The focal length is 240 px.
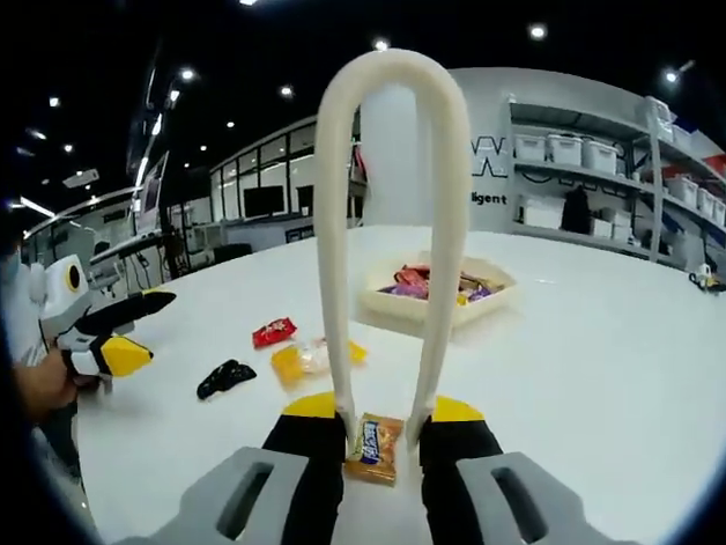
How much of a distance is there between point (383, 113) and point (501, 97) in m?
1.363

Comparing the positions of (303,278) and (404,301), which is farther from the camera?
(303,278)

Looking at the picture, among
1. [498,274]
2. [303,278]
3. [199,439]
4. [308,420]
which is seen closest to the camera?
[308,420]

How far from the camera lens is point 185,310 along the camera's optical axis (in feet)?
1.002

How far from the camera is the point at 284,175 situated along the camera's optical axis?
4.189 metres

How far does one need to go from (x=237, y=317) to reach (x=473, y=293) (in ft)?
0.954

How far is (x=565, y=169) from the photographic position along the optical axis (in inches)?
50.11

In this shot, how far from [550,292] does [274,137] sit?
4954 mm

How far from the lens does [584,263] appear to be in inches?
17.31

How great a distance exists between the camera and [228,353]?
20.5 centimetres

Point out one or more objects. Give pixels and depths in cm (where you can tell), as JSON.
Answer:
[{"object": "small orange snack packet", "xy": [373, 449], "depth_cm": 10.0}, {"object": "container", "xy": [472, 308], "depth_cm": 20.8}, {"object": "white table", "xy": [619, 343]}, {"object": "yellow packet", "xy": [305, 362], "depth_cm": 17.0}, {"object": "red packet", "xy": [274, 332], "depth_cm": 22.3}, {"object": "black packet", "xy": [226, 377], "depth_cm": 15.8}]

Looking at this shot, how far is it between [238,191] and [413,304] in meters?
5.828

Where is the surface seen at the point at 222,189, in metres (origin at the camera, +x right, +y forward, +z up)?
(-3.306, 4.814, 1.981)

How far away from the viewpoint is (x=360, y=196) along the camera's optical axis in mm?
2691

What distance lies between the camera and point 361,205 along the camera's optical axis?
2780mm

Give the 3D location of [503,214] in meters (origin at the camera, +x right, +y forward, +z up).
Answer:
(1.463, 2.215, 0.630)

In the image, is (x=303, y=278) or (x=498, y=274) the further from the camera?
(x=303, y=278)

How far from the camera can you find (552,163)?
132.4 centimetres
